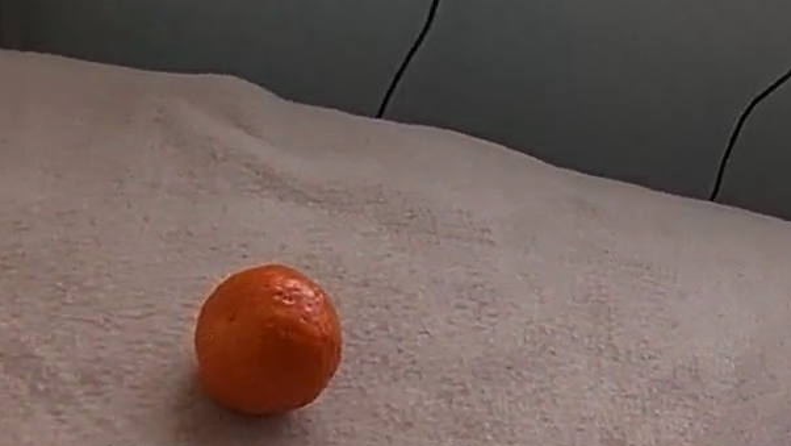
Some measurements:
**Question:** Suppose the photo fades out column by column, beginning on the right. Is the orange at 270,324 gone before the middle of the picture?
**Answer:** no

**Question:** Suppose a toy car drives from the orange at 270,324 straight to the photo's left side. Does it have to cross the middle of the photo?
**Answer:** no

